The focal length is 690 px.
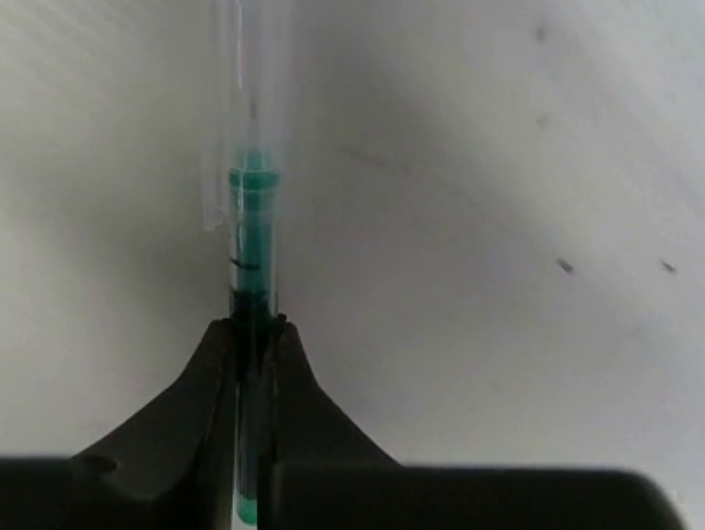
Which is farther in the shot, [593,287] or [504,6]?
[593,287]

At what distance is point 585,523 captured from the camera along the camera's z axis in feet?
0.112

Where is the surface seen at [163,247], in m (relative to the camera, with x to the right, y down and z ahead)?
(-0.040, -0.004, 0.142)

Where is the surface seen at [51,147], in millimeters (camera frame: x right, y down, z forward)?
(-58, -23, 127)

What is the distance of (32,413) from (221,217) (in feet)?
0.269

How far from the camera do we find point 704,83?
12.6 cm

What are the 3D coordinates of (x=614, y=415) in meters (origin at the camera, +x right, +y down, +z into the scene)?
(0.066, 0.038, 0.180)

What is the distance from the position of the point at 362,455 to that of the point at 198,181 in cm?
7.3

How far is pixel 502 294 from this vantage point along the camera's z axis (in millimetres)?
154

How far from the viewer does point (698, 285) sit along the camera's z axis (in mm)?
155

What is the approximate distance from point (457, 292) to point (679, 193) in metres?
0.048

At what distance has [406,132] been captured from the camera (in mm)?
129

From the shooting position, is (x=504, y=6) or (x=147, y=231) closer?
(x=504, y=6)

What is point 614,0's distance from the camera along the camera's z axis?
117mm

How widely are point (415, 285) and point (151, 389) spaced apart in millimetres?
71

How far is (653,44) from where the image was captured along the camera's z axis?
12.2cm

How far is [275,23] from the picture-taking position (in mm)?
115

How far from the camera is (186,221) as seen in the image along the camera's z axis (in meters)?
0.138

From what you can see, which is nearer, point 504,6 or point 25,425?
point 504,6

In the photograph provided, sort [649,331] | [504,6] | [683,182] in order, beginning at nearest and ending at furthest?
[504,6] → [683,182] → [649,331]

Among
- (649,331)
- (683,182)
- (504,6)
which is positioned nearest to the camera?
(504,6)

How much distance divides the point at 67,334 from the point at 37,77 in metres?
0.064

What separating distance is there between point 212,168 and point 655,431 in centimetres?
13.3
